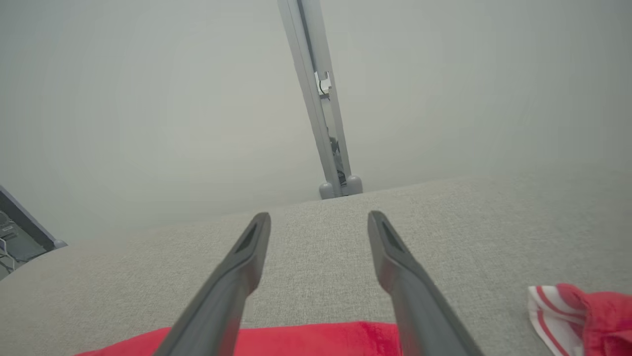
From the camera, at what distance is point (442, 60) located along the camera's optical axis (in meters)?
0.493

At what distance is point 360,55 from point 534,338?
52.2cm

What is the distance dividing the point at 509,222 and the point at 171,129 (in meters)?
0.685

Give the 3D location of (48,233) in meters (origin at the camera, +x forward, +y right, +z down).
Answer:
(0.811, -0.925, 0.125)

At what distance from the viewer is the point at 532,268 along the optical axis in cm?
19.2

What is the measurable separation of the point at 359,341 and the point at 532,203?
0.243 m

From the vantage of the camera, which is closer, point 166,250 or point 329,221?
point 329,221

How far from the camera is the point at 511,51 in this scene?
47.3 centimetres

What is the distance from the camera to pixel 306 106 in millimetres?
558

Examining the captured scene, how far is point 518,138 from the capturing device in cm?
56.8

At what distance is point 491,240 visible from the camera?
22.6 centimetres

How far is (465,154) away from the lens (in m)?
0.601

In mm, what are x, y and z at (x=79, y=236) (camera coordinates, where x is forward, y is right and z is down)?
(813, -807, 135)

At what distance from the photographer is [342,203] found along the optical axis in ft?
1.155

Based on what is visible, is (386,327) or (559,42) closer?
(386,327)

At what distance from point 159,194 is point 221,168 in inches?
8.68
